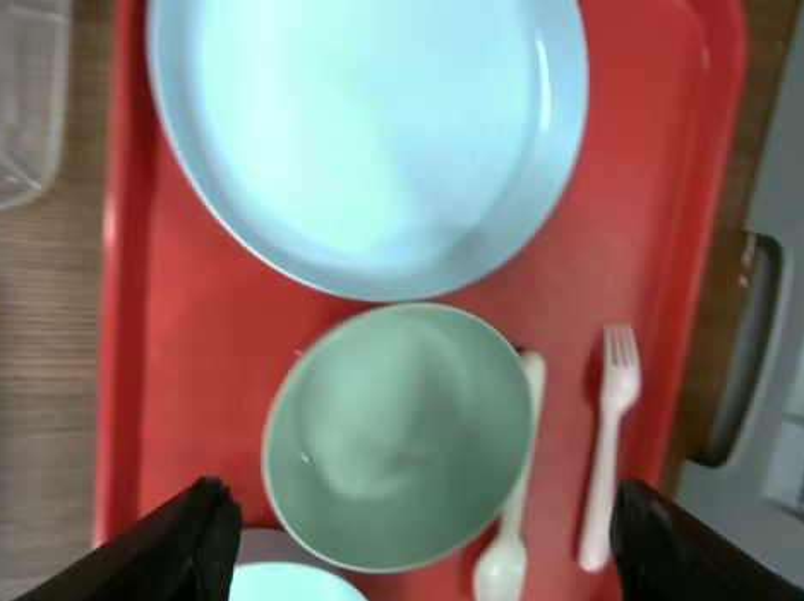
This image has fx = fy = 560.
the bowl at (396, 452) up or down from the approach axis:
down
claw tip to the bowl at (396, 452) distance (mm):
191
